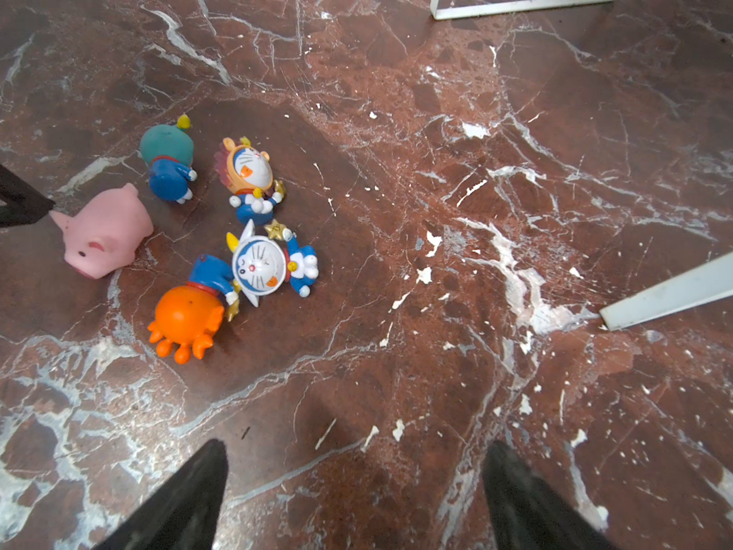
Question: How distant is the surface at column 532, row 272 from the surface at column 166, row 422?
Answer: approx. 0.217 metres

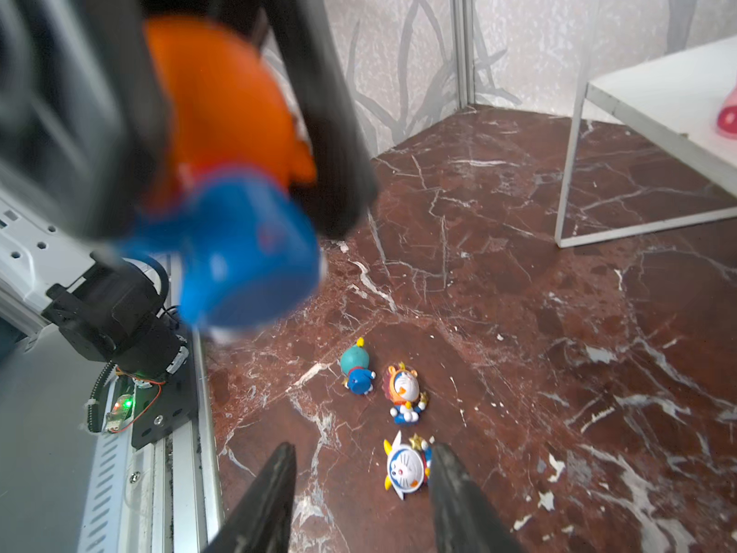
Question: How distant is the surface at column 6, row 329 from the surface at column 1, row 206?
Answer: approx. 0.457 metres

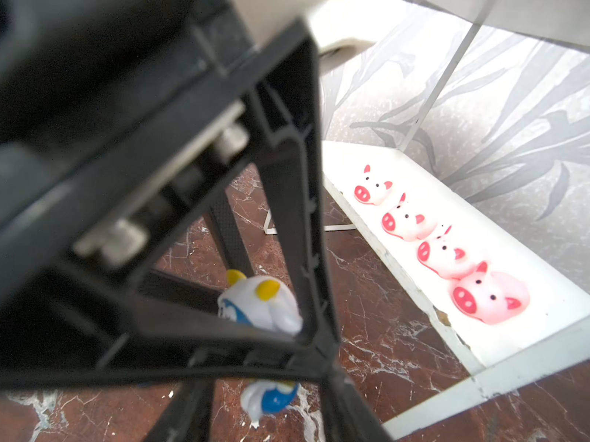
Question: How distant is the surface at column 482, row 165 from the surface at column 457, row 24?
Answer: approx. 0.240 metres

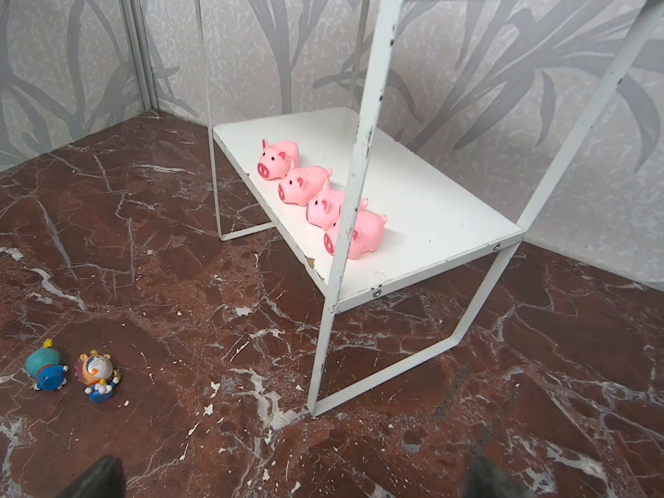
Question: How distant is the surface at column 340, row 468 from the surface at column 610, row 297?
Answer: approx. 0.464 metres

